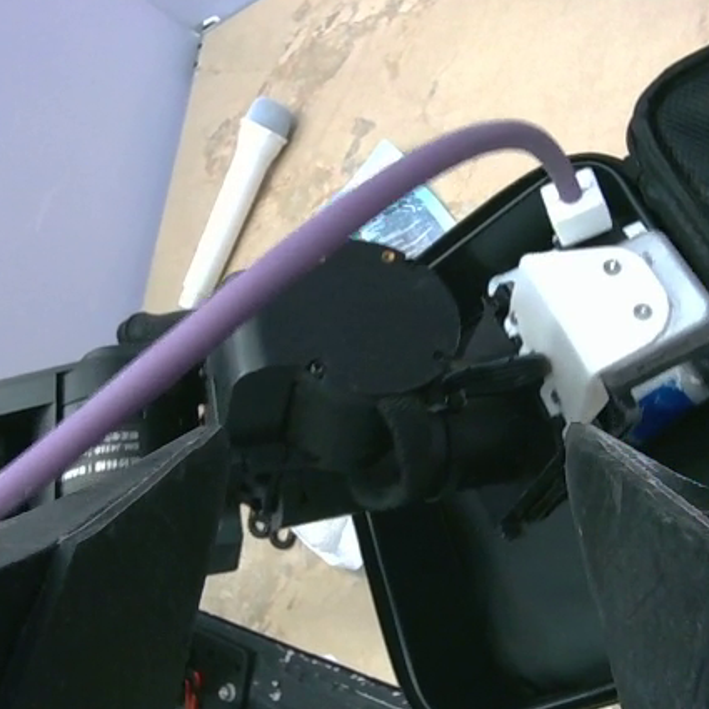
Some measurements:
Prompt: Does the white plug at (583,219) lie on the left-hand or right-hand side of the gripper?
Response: right

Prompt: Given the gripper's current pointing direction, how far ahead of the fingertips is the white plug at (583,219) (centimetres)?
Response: 9.5

